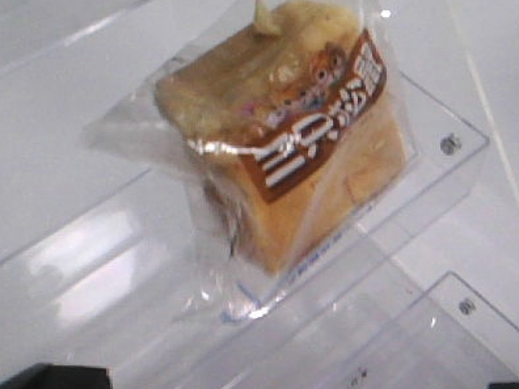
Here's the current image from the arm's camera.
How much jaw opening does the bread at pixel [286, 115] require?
Approximately 2.5 in.

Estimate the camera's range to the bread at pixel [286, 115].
7.3 in or so.

